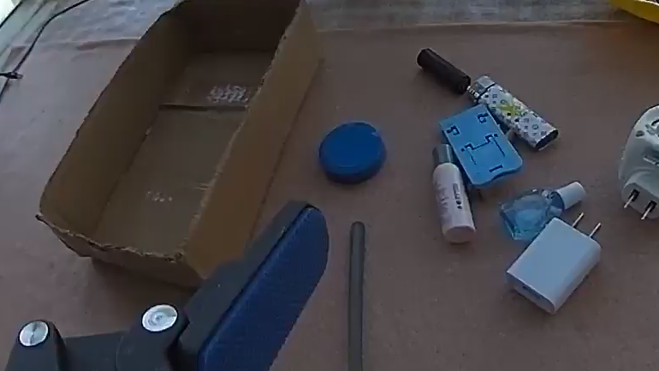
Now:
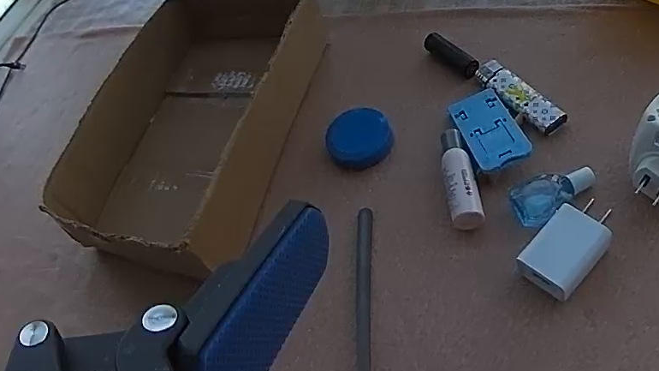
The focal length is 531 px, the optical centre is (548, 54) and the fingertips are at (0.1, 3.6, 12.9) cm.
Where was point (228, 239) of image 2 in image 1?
[224, 248]
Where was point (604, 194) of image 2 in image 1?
[594, 209]
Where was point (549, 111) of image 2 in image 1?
[539, 127]
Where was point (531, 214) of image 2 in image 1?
[521, 228]
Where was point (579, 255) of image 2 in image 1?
[569, 269]
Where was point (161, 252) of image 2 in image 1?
[156, 262]
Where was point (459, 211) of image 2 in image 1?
[450, 224]
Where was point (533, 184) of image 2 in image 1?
[524, 199]
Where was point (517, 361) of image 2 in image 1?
out of view
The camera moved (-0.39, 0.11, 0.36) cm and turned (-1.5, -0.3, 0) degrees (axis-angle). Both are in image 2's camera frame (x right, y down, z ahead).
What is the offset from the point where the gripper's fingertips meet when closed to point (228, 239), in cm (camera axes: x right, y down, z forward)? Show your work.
In image 1: (224, 248)
Lens distortion: too large to triangulate
Depth by eye ≈ 27.7 cm
Right of the camera ≈ -20.2 cm
Down from the camera ≈ 11.7 cm
From the fingertips = (right, down, depth) - fingertips = (-20.2, 11.7, 27.7) - (0.1, 3.6, 12.9) = (-20.3, 8.1, 14.8) cm
Between the fingers? no
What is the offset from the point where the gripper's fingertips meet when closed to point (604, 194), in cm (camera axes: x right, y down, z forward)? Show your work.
In image 1: (594, 209)
Lens distortion: small
Corrected for the turn = (594, 209) rotated by (1.5, 0.3, 0) degrees = (596, 194)
Shift in x = 596 - 604 = -8 px, too small to triangulate
Depth by eye ≈ 33.7 cm
Right of the camera ≈ 3.7 cm
Down from the camera ≈ 9.1 cm
From the fingertips = (right, down, depth) - fingertips = (3.7, 9.1, 33.7) - (0.1, 3.6, 12.9) = (3.6, 5.5, 20.8) cm
Between the fingers? no
